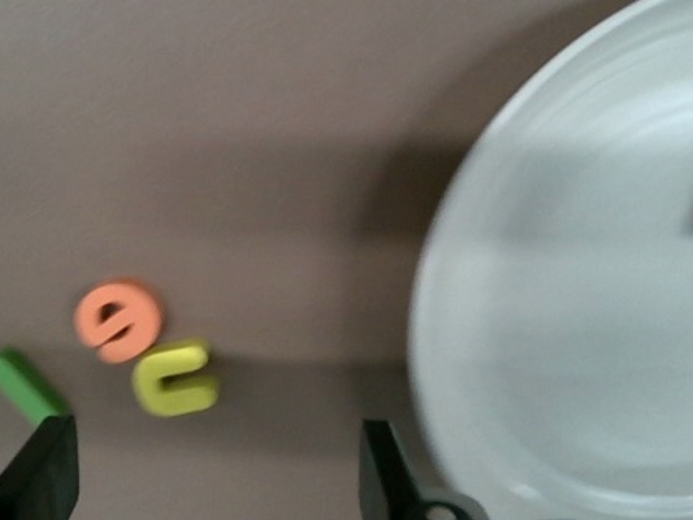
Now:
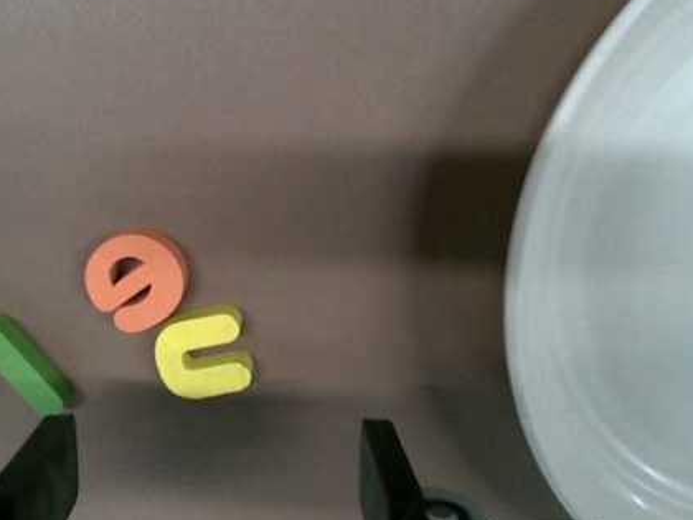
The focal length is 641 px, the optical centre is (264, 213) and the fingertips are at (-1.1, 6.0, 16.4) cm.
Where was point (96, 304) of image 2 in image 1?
[85, 341]
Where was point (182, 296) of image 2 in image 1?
[157, 333]
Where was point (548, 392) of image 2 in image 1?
[449, 388]
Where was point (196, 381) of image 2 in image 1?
[169, 402]
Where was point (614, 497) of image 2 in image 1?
[506, 490]
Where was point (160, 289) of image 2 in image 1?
[140, 328]
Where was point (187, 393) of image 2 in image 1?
[161, 412]
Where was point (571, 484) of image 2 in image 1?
[467, 477]
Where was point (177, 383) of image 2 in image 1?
[153, 404]
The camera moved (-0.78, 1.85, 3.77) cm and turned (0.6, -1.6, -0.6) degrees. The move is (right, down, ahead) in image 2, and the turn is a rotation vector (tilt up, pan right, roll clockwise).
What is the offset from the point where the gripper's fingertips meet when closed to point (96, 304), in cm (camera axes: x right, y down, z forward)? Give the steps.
In image 1: (85, 341)
Lens distortion: small
Without the rotation = (85, 341) rotated by (-0.6, 1.6, 0.6) degrees = (102, 345)
Disparity in y = 345 - 304 = 41 px
Pixels from centre = 345 - 213 = 132 px
Depth = (focal length · move down - pixels from centre · move ahead) / disparity = (641 · 1.85 - 132 · 3.77) / 41 = (1185.85 - 497.64) / 41 = 688.21 / 41 = 16.8 cm
Right of the camera = (x - centre x) · depth / focal length = (96 - 264) · 16.8 / 641 = -4.4 cm
Down from the camera = (y - centre y) · depth / focal length = (304 - 213) · 16.8 / 641 = 2.4 cm
Offset = (right, down, depth) - fingertips = (-4.4, 2.4, 16.8) - (-1.1, 6.0, 16.4) = (-3.3, -3.6, 0.4) cm
Between the fingers? no
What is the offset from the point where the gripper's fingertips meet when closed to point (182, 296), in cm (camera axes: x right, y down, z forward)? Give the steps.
In image 1: (157, 333)
Lens distortion: small
Without the rotation = (157, 333) rotated by (-0.6, 1.6, 0.6) degrees = (174, 338)
Disparity in y = 338 - 296 = 42 px
Pixels from centre = 338 - 213 = 125 px
Depth = (focal length · move down - pixels from centre · move ahead) / disparity = (641 · 1.85 - 125 · 3.77) / 42 = (1185.85 - 471.25) / 42 = 714.6 / 42 = 17.0 cm
Right of the camera = (x - centre x) · depth / focal length = (182 - 264) · 17.0 / 641 = -2.2 cm
Down from the camera = (y - centre y) · depth / focal length = (296 - 213) · 17.0 / 641 = 2.2 cm
Offset = (right, down, depth) - fingertips = (-2.2, 2.2, 17.0) - (-1.1, 6.0, 16.4) = (-1.1, -3.8, 0.6) cm
Between the fingers? no
